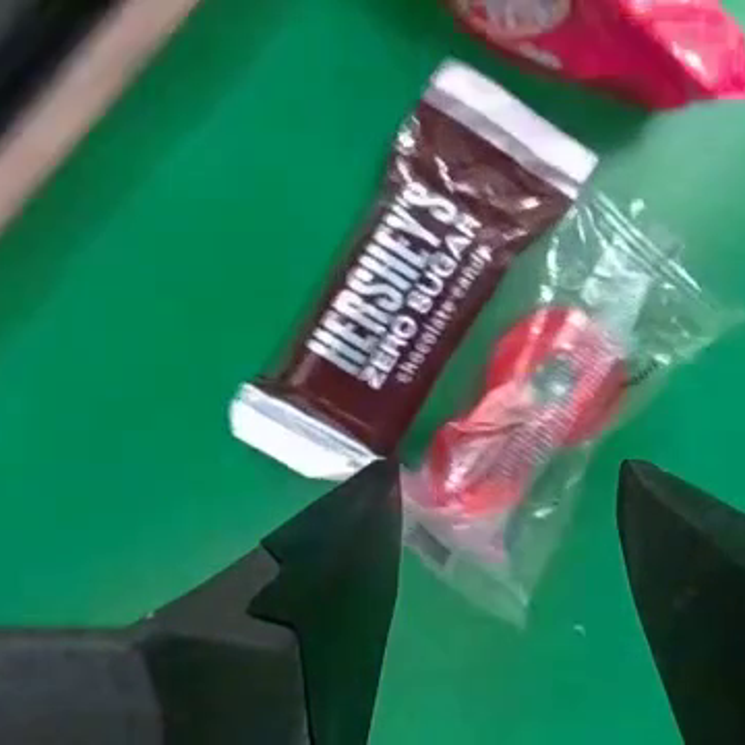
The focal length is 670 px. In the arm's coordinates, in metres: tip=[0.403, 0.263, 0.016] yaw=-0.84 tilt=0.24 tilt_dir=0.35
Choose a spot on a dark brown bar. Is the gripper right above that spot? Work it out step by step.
Dark brown bar: pixel (410, 290)
Where the gripper would land: (506, 473)
Gap right in the picture: about -0.017 m
Gap up in the picture: about 0.033 m
Picture right, in the arm's axes = (cos(yaw), sin(yaw)) = (cos(-0.84), sin(-0.84)) = (0.667, -0.745)
Picture up, in the arm's axes = (-sin(yaw), cos(yaw)) = (0.745, 0.667)
Move = gap right * picture right + gap up * picture up = -0.017 * (0.667, -0.745) + 0.033 * (0.745, 0.667) = (0.013, 0.035) m
Goal = tip + move = (0.403, 0.263) + (0.013, 0.035) = (0.416, 0.298) m
Distance to move = sqrt(0.013^2 + 0.035^2) = 0.037 m
Lined up (within 0.02 m)? 0.037 >= 0.02, so no
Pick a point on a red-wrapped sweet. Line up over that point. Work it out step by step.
Red-wrapped sweet: pixel (621, 38)
Where the gripper would land: (506, 473)
Gap right in the picture: about 0.016 m
Gap up in the picture: about 0.072 m
Picture right, in the arm's axes = (cos(yaw), sin(yaw)) = (cos(-0.84), sin(-0.84)) = (0.667, -0.745)
Picture up, in the arm's axes = (-sin(yaw), cos(yaw)) = (0.745, 0.667)
Move = gap right * picture right + gap up * picture up = 0.016 * (0.667, -0.745) + 0.072 * (0.745, 0.667) = (0.064, 0.036) m
Goal = tip + move = (0.403, 0.263) + (0.064, 0.036) = (0.467, 0.299) m
Distance to move = sqrt(0.064^2 + 0.036^2) = 0.073 m
Lined up before the move (within 0.02 m)? 0.073 >= 0.02, so no
